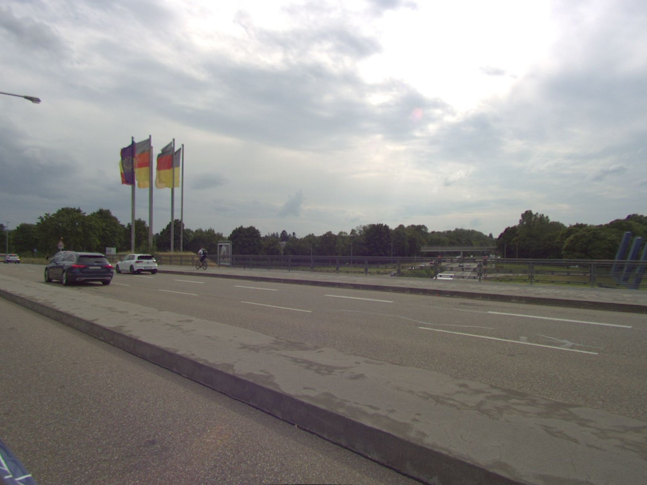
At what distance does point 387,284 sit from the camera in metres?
18.4

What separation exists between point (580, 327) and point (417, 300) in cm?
564

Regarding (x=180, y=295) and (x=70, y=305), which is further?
(x=180, y=295)

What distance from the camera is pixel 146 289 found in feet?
54.8

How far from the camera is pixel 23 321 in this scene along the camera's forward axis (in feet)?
26.4

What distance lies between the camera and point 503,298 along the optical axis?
13.9 meters

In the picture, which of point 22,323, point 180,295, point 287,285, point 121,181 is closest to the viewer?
point 22,323

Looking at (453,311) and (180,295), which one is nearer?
(453,311)

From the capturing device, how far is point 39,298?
10.3 m

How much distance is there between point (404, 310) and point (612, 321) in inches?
187

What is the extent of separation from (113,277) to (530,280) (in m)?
17.4

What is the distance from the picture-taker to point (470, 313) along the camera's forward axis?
10590 mm

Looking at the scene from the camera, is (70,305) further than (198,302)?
No

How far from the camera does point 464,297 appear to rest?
48.4ft

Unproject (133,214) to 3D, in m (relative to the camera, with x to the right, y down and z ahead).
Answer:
(-32.66, -4.71, 68.33)

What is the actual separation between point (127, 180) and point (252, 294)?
58806mm

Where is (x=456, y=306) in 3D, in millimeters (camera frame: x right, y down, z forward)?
(3987, 1882, 12234)

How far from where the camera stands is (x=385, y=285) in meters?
17.5

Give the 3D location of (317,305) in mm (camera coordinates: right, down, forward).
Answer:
(-176, 1787, 11710)

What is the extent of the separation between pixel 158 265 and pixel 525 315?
2430 cm

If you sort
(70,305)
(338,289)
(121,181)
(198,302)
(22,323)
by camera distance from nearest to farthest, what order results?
(22,323)
(70,305)
(198,302)
(338,289)
(121,181)

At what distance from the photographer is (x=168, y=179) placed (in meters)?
66.1

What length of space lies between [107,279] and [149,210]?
2060 inches
